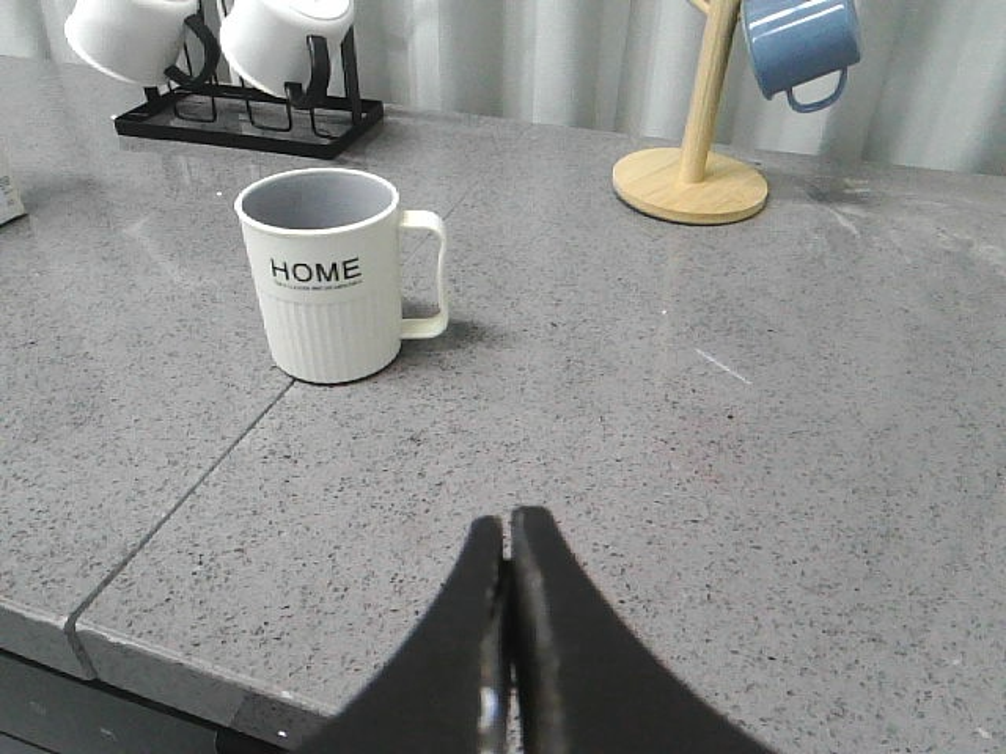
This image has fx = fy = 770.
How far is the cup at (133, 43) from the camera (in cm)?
63.4
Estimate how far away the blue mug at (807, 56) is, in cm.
51.1
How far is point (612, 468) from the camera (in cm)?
38.2
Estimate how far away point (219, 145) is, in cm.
71.6
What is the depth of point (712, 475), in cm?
38.0
